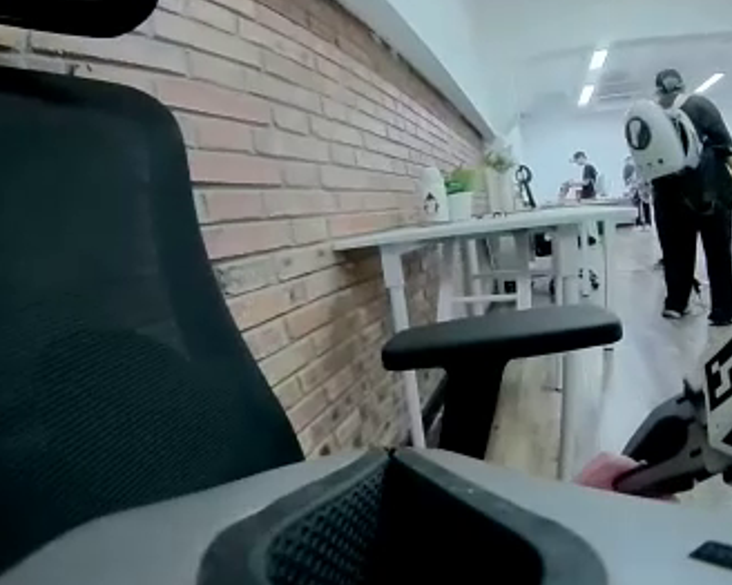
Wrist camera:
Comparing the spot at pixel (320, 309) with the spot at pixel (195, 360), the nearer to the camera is the spot at pixel (195, 360).
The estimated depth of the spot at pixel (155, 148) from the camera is 0.348 metres.
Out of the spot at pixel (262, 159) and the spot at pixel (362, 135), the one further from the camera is the spot at pixel (362, 135).
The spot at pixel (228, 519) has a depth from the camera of 0.068 metres.
